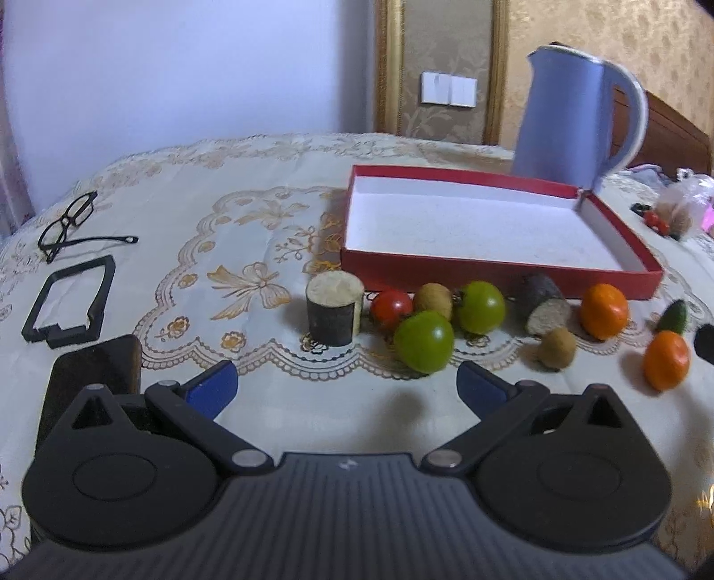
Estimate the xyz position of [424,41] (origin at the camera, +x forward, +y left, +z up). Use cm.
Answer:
(71.3, -20.9, 65.2)

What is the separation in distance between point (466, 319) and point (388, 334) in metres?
0.050

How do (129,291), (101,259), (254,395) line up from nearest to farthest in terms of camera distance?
(254,395), (129,291), (101,259)

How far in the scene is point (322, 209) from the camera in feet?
1.146

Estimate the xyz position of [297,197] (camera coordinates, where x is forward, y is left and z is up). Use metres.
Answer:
(0.378, 0.058, 0.098)

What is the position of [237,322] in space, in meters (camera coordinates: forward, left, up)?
(0.215, 0.074, -0.027)

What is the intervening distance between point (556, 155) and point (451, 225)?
229 millimetres

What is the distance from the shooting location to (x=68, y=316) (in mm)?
211

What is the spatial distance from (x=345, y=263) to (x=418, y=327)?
3.01 inches

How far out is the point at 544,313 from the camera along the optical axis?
0.629ft

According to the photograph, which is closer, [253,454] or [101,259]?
[253,454]

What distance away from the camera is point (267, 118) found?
86.0 centimetres

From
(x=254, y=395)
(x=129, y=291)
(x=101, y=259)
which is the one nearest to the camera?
(x=254, y=395)

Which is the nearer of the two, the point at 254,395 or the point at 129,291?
the point at 254,395

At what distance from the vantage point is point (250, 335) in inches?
8.14

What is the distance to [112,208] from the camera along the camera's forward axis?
15.28 inches

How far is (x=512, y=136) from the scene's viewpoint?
948mm

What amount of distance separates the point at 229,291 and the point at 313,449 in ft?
0.461

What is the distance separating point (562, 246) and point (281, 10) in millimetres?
901

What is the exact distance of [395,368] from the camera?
190mm

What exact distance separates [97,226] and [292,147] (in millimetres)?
361

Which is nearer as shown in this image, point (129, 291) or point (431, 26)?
point (129, 291)

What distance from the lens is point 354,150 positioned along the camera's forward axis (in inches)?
20.81
